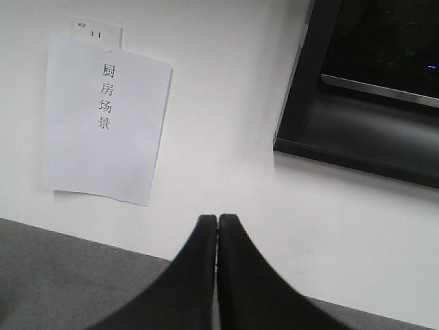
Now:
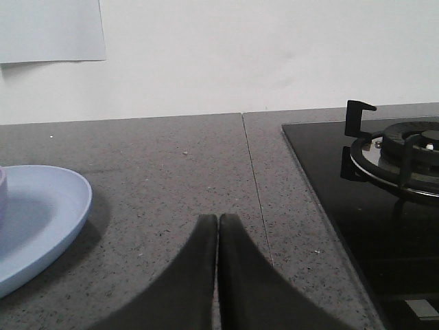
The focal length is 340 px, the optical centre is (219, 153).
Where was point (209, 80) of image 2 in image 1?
hidden
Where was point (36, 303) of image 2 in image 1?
out of view
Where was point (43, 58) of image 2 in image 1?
[94, 192]
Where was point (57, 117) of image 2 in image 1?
[89, 236]
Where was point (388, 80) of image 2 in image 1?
[393, 297]
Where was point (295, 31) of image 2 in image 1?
[319, 235]
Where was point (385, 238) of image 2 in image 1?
out of view
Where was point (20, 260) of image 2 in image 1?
out of view
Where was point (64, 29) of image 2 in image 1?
[119, 177]
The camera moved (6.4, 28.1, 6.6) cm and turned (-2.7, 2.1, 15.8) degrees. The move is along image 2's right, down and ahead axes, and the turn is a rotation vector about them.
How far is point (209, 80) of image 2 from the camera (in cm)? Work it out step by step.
In image 1: hidden, so can't triangulate
Estimated depth ≈ 62.7 cm
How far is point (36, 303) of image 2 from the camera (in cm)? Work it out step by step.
In image 1: out of view, so can't triangulate
Estimated depth ≈ 23.6 cm
